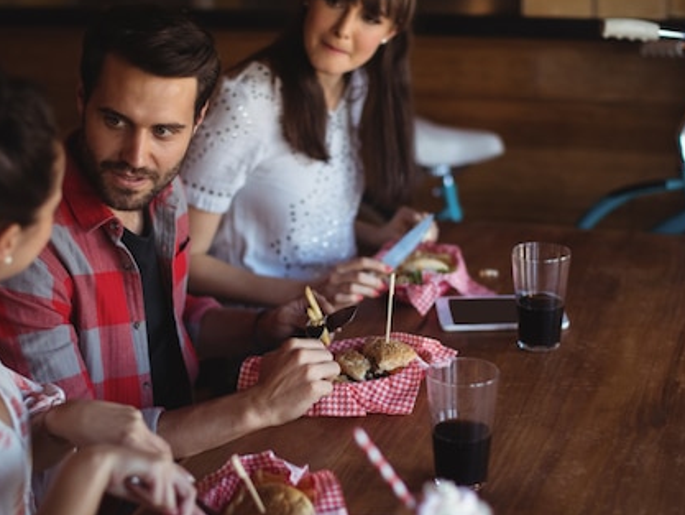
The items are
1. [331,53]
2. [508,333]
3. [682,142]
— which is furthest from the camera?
[682,142]

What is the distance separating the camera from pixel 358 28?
262 cm

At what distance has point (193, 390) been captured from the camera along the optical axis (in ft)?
7.49

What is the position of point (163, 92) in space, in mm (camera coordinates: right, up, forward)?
(-274, 252, 1993)

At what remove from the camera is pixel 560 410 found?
1.86 m

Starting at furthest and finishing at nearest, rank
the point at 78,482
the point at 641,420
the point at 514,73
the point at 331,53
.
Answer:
the point at 514,73 > the point at 331,53 > the point at 641,420 > the point at 78,482

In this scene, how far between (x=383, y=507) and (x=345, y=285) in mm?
725

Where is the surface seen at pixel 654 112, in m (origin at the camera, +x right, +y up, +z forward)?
(0.92, 0.43, 3.87)

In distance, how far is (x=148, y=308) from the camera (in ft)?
7.17

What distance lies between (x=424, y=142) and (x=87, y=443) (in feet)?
7.04

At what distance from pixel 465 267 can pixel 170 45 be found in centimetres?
78

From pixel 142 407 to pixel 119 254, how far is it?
0.26 meters

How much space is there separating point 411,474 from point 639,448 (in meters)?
0.32

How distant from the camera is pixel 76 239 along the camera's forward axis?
2007 mm

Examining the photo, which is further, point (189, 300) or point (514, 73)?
point (514, 73)

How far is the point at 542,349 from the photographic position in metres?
2.09

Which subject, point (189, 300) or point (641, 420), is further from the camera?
point (189, 300)

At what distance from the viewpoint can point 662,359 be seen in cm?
207

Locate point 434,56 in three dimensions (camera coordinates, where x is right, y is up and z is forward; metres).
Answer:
(0.28, 0.62, 4.03)

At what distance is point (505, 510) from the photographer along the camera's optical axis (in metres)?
1.56

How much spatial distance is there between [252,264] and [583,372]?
36.3 inches

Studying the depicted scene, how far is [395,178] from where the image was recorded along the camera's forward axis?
288 cm

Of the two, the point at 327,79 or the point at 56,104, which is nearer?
the point at 327,79
